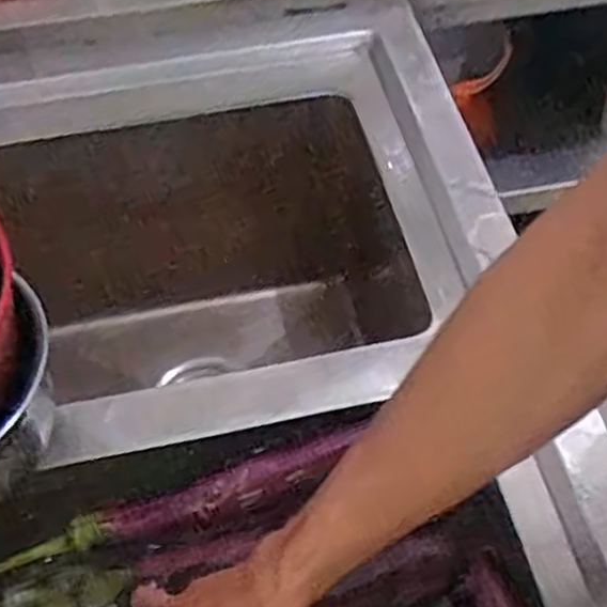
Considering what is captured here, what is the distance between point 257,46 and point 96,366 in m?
0.38

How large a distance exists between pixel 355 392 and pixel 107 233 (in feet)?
1.33

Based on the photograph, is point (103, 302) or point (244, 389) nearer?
point (244, 389)

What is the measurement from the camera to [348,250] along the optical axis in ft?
3.23

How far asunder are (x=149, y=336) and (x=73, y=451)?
1.295 ft

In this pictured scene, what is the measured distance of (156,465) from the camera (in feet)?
1.90

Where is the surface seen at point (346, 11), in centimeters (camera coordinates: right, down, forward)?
(4.4, -28.1, 88.0)

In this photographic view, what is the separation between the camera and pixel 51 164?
816 millimetres

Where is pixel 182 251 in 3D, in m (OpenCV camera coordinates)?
(-0.135, -0.052, 0.940)

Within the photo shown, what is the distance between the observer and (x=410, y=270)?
99.9 cm

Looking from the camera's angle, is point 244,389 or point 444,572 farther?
point 244,389

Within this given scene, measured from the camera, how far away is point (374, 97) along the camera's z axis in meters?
0.94

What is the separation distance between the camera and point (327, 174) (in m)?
0.93

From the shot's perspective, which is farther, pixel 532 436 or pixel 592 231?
pixel 532 436

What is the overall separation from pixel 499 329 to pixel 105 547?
334 mm

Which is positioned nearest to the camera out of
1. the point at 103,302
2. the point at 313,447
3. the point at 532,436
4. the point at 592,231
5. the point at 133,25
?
the point at 592,231

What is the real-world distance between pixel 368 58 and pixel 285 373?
41.6 cm

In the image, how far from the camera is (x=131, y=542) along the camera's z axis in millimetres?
558

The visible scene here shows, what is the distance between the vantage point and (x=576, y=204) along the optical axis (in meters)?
0.35

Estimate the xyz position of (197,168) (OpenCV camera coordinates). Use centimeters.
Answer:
(-10.8, -13.1, 87.7)

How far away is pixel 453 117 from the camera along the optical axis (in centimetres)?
95.0

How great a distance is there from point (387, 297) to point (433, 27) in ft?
0.96

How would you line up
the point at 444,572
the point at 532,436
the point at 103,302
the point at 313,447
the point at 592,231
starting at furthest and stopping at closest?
the point at 103,302, the point at 313,447, the point at 444,572, the point at 532,436, the point at 592,231
